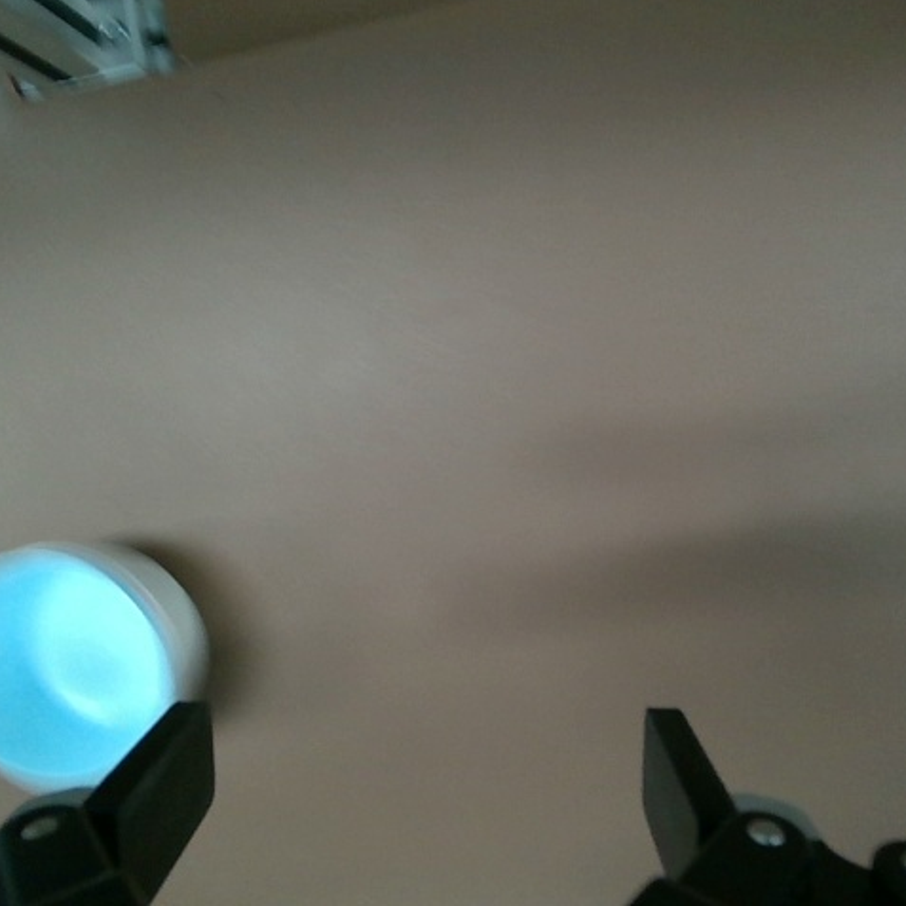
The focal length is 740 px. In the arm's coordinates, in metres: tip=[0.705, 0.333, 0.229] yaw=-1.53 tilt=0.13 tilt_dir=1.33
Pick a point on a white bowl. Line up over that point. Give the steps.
White bowl: at (67, 644)
Going straight down, the gripper lands at: (511, 531)
Offset right in the picture ≈ -0.245 m
Offset up in the picture ≈ -0.063 m
Picture right, in the arm's axes = (cos(yaw), sin(yaw)) = (cos(-1.53), sin(-1.53)) = (0.041, -0.999)
Picture up, in the arm's axes = (-sin(yaw), cos(yaw)) = (0.999, 0.041)
Move = offset right · picture right + offset up · picture up = -0.245 · (0.041, -0.999) + (-0.063) · (0.999, 0.041) = (-0.073, 0.242) m
New position = tip + move = (0.705, 0.333) + (-0.073, 0.242) = (0.632, 0.575) m
Distance to move = √((-0.073)² + 0.242²) = 0.253 m
Lined up to begin with (within 0.02 m)? 0.253 ≥ 0.02, so no
